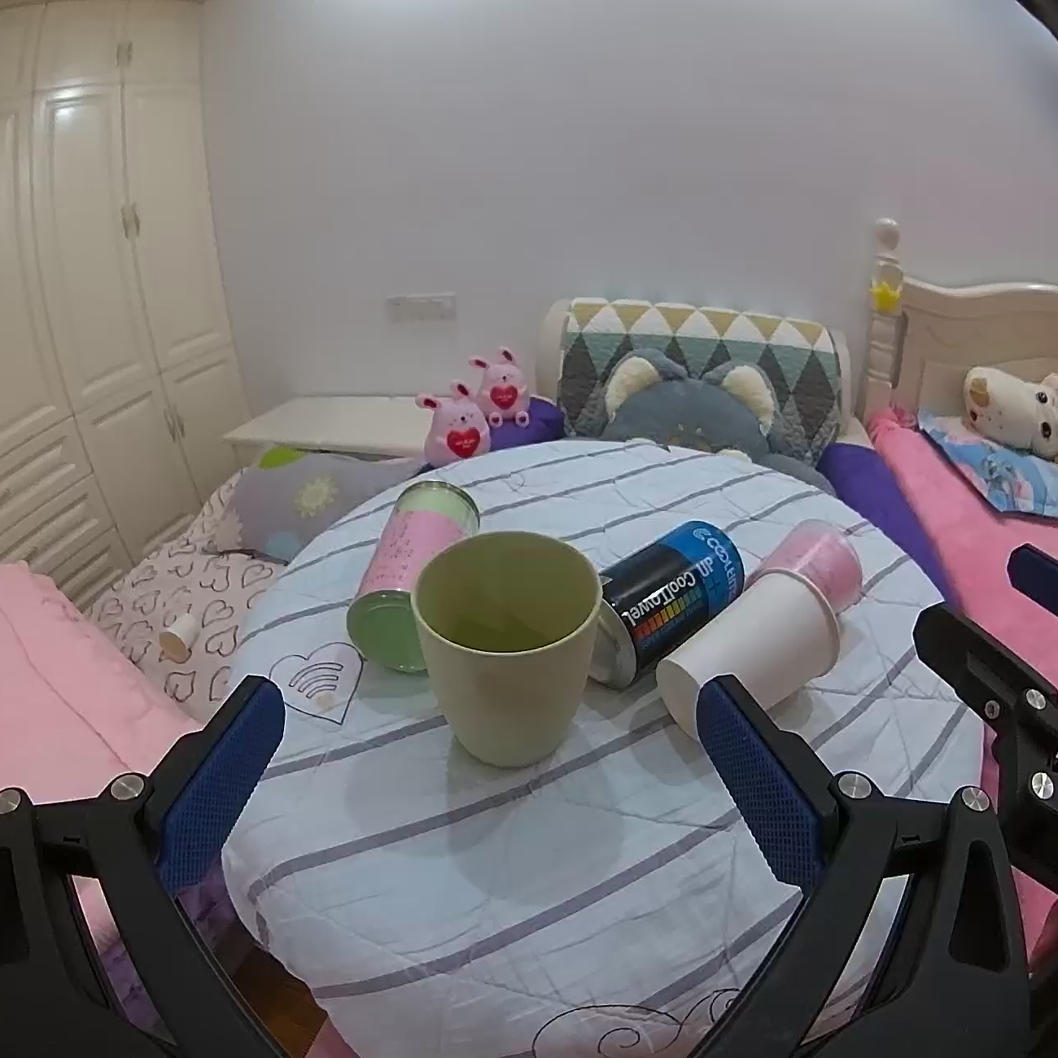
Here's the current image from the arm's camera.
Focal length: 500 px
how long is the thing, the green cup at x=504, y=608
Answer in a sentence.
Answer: It measures roughly 11.1 cm.
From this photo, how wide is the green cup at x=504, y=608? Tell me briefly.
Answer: roughly 6.7 cm
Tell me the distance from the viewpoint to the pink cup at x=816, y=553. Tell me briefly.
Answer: Roughly 26.6 cm.
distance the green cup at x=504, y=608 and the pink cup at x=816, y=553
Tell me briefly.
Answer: Approximately 20.0 cm.
